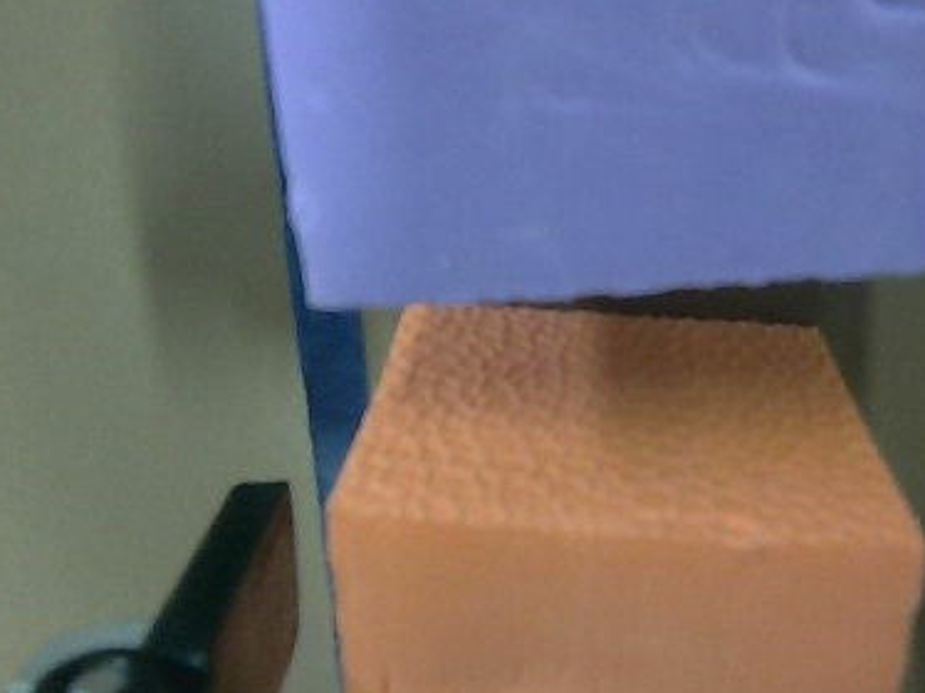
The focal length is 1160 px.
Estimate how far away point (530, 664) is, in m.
0.117
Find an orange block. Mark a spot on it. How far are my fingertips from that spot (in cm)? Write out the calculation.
Where the fingertips would meet: at (627, 505), depth ≈ 15.9 cm
Orange block: at (631, 548), depth ≈ 11.3 cm
Forward = object depth − fingertip depth = 11.3 − 15.9 = -4.6 cm
Right of the fingertips ≈ -0.3 cm
Down from the fingertips ≈ -0.7 cm
Distance = √(forward² + right² + down²) = √((-4.6)² + (-0.3)² + (-0.7)²) = 4.7 cm
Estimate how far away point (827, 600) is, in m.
0.114
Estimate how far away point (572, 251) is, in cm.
10.1
